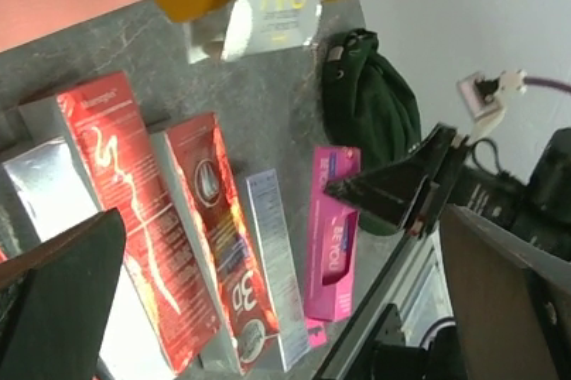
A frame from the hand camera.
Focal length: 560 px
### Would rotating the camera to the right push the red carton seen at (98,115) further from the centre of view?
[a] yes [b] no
[a]

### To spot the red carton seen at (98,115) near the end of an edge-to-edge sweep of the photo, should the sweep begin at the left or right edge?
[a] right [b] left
[a]

